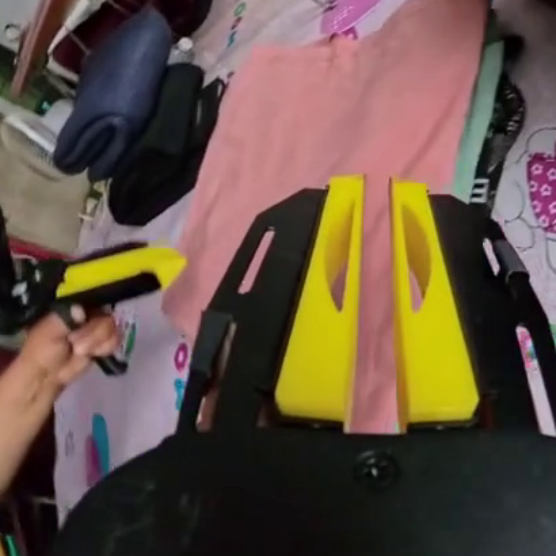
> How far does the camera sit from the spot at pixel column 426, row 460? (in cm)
About 5 cm from the camera.
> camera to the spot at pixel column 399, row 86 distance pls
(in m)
That's 0.31 m.
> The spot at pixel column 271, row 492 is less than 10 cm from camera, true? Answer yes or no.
Yes.
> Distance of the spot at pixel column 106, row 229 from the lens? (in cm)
Close to 124 cm.
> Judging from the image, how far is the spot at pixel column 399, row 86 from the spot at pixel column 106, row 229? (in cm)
Estimated: 116 cm.
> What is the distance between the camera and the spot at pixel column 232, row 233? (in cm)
The camera is 46 cm from the spot at pixel column 232, row 233.
